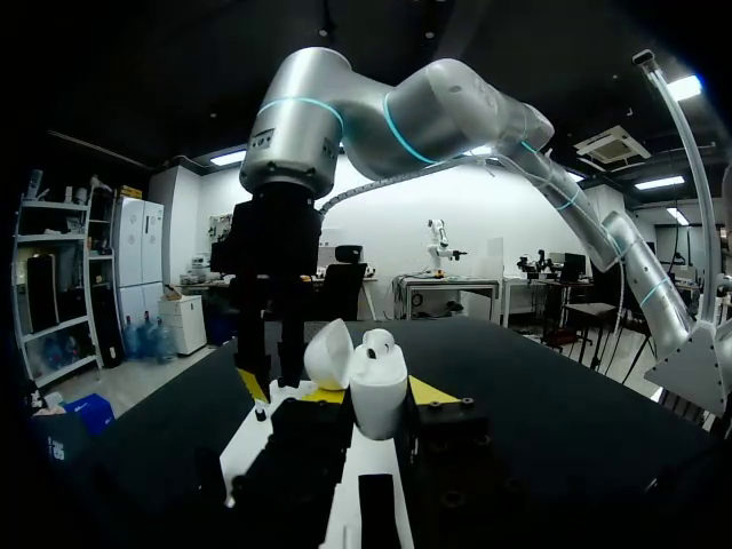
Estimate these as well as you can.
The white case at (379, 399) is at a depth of 9 cm.
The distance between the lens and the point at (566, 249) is 324 cm.
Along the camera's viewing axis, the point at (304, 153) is 17 cm out.
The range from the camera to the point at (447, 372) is 36 cm.
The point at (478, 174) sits 311 cm from the camera.
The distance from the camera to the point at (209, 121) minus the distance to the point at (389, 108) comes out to 203 cm.
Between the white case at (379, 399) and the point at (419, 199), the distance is 327 cm.
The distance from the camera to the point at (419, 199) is 308 cm.
